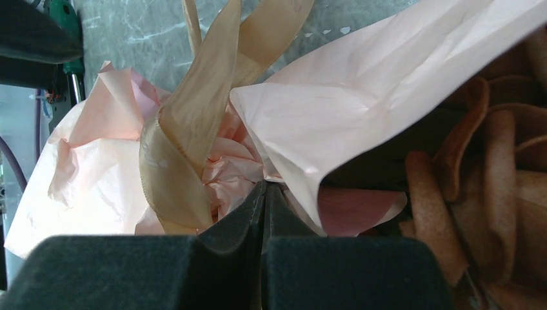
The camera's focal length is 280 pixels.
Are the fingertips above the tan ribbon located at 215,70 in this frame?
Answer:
No.
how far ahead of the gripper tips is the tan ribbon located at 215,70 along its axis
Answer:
0.021 m.
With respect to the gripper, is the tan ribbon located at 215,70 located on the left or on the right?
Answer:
Left.
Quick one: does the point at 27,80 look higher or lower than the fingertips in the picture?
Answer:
Higher.
